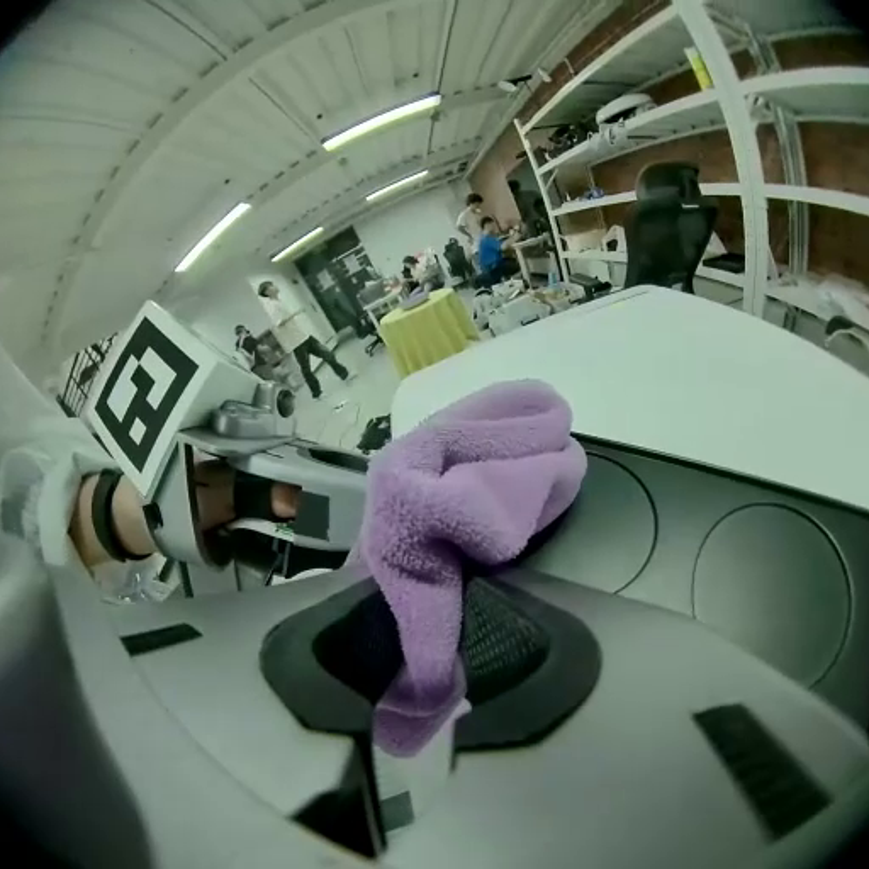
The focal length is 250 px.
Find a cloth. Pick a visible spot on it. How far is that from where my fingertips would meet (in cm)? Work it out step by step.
Where the fingertips would meet: at (422, 551), depth ≈ 10.7 cm
Cloth: at (425, 333), depth ≈ 169.0 cm
Forward = object depth − fingertip depth = 169.0 − 10.7 = 158.3 cm
Right of the fingertips ≈ -8.1 cm
Down from the fingertips ≈ -72.5 cm
Total distance = √(forward² + right² + down²) = √(158.3² + (-8.1)² + (-72.5)²) = 174.3 cm
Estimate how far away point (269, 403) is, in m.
0.126
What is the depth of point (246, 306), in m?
3.914
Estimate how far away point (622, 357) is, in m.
0.305
